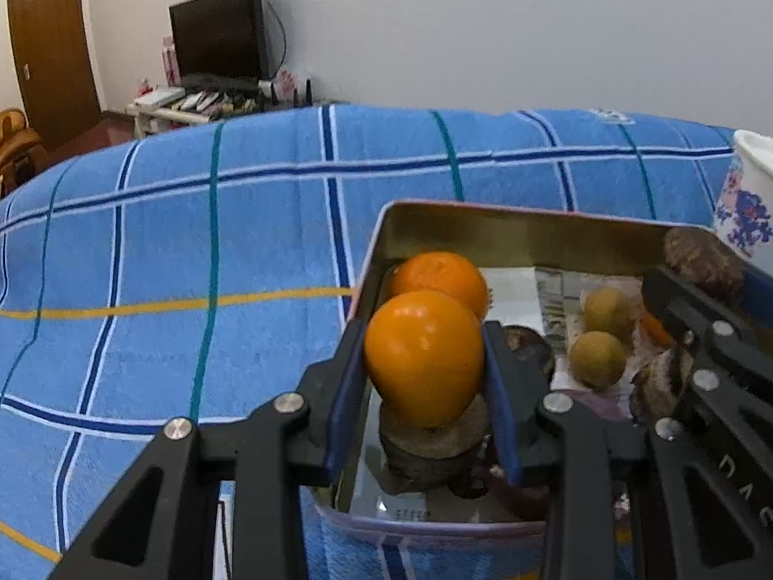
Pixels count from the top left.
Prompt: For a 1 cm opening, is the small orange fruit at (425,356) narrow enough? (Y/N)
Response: N

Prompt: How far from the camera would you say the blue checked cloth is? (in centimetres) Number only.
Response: 18.7

